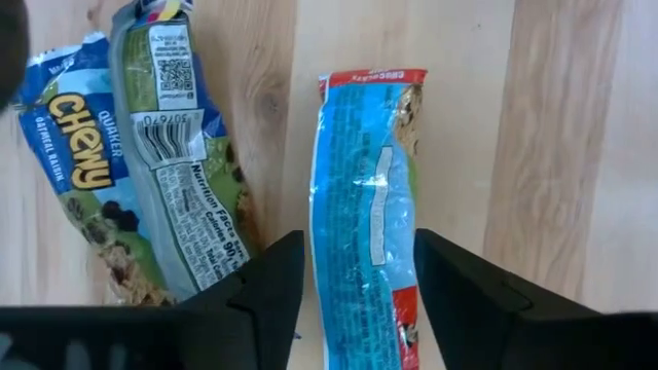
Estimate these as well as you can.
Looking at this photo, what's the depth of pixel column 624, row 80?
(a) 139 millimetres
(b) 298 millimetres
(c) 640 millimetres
(a)
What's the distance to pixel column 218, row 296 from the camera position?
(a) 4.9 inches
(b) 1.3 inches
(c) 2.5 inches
(c)
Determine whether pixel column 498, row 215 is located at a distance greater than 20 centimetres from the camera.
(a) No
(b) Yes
(a)
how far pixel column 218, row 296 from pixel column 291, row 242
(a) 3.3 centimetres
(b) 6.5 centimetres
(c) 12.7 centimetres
(a)
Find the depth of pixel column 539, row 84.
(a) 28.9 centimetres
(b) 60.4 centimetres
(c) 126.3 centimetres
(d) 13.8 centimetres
(d)
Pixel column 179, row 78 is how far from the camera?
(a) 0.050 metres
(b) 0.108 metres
(b)
